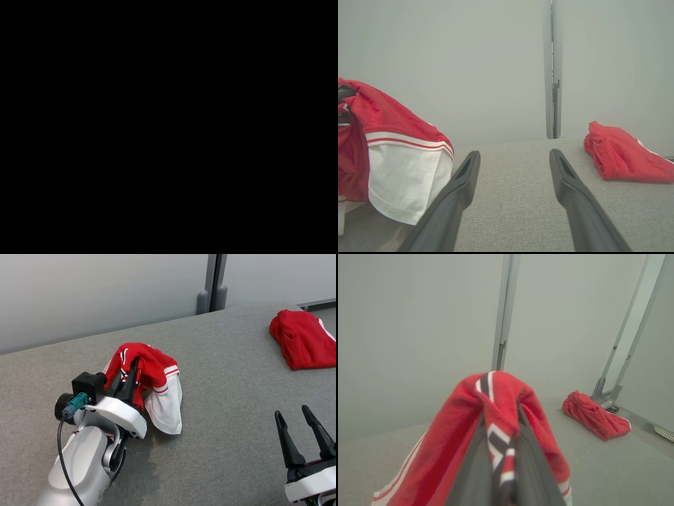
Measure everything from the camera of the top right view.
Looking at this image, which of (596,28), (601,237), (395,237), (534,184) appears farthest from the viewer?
(596,28)

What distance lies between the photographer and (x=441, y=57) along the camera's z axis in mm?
718

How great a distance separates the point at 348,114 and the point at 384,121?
46mm

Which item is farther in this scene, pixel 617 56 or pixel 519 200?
pixel 617 56

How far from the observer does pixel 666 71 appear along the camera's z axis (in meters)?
0.69

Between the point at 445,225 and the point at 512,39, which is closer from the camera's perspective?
the point at 445,225

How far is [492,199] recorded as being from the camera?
288 millimetres

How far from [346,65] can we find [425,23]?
39.8cm

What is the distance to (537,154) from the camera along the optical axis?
42.8 cm

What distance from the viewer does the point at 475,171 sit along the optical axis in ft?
0.30

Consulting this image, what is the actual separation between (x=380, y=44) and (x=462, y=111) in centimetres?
40.3

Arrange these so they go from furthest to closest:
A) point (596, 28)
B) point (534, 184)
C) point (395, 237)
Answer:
point (596, 28), point (534, 184), point (395, 237)

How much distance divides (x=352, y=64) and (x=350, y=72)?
0.130 ft

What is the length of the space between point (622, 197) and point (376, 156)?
0.36 meters

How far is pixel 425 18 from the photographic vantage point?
2.206 feet

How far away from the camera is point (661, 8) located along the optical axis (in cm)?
61.5

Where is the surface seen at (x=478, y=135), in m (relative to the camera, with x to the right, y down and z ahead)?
(-0.133, 0.048, 0.829)

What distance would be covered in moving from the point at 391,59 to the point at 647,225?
93.0 centimetres

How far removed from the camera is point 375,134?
213 millimetres

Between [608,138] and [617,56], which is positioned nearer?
[608,138]

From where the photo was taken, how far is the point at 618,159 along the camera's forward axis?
12.04 inches

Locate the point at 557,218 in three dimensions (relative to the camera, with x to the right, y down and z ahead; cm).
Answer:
(7.5, 13.6, 24.0)

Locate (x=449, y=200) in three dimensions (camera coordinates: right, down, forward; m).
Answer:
(-0.024, 0.031, 0.070)
